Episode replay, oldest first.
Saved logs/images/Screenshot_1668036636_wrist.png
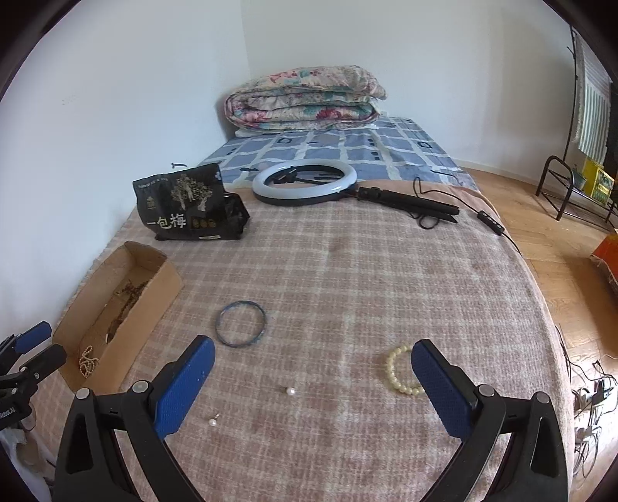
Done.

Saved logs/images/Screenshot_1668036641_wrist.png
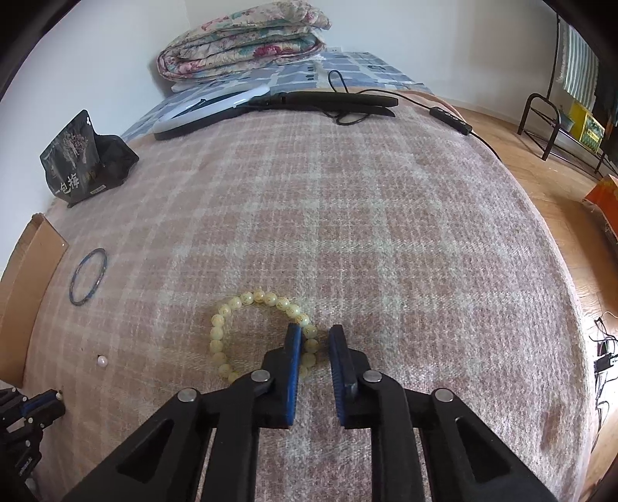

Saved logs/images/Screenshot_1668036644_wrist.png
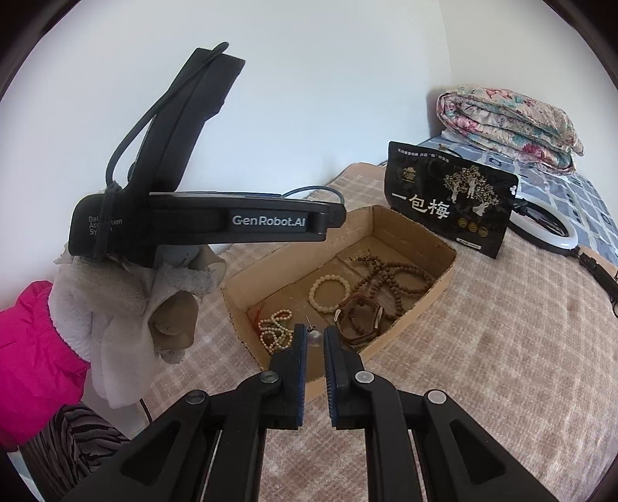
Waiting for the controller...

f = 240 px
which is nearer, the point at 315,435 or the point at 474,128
point at 315,435
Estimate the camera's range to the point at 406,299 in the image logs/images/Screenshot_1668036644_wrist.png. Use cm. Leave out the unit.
28.4
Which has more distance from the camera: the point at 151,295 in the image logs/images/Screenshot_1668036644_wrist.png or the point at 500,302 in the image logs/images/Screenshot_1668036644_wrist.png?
point at 500,302 in the image logs/images/Screenshot_1668036644_wrist.png
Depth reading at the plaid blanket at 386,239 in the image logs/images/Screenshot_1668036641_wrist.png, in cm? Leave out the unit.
15.1
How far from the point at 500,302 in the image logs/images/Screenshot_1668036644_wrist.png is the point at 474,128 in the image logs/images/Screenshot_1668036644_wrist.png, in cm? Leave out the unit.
92.9
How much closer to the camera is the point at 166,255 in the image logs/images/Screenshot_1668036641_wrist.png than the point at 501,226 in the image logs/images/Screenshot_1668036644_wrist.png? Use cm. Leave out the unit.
10.5
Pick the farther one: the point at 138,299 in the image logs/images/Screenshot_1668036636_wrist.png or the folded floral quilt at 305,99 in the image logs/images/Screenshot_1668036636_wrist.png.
folded floral quilt at 305,99 in the image logs/images/Screenshot_1668036636_wrist.png
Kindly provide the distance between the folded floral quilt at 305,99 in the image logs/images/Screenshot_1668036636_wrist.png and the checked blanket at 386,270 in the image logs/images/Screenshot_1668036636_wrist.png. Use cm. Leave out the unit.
94.8
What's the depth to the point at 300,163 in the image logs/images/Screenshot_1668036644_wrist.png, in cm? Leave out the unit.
50.2
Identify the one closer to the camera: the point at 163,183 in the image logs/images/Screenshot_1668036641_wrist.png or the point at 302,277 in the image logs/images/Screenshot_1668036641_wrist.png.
point at 302,277 in the image logs/images/Screenshot_1668036641_wrist.png
